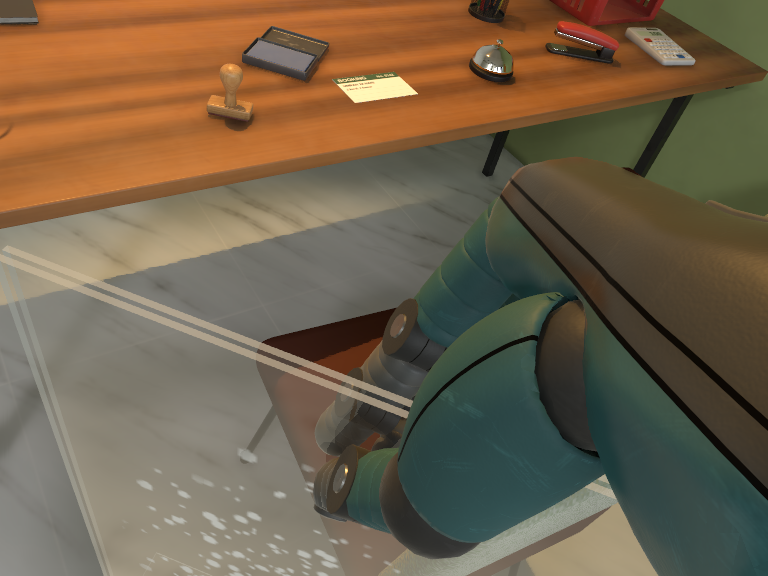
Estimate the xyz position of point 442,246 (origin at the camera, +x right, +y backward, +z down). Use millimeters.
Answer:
(184, -2005, -130)

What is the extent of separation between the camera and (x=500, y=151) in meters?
2.269

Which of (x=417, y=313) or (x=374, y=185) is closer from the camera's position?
(x=417, y=313)

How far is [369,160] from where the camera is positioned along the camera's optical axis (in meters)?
2.258

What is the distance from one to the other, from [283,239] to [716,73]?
1.185 m

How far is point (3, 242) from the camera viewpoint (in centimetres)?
165.9

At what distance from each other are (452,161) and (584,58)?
1.038 metres

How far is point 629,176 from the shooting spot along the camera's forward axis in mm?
112

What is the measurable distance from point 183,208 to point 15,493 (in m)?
0.921

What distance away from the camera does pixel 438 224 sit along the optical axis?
2.079 metres

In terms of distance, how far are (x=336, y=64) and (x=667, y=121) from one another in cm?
102.0

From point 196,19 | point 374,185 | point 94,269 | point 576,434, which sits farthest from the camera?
point 374,185

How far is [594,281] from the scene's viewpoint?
8.7cm

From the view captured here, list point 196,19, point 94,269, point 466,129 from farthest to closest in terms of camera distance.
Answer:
point 94,269 → point 196,19 → point 466,129

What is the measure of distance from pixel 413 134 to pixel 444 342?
87.8cm

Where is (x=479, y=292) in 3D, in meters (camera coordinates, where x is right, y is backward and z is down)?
(0.022, -0.145, 0.001)

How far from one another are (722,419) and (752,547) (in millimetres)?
11

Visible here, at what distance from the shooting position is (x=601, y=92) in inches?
48.89

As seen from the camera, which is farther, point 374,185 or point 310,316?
point 374,185

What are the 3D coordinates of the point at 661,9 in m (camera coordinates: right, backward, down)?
(0.731, -1.682, -0.734)

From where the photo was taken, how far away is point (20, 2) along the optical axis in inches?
39.87

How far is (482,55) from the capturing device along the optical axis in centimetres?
116.6

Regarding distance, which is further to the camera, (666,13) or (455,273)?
(666,13)
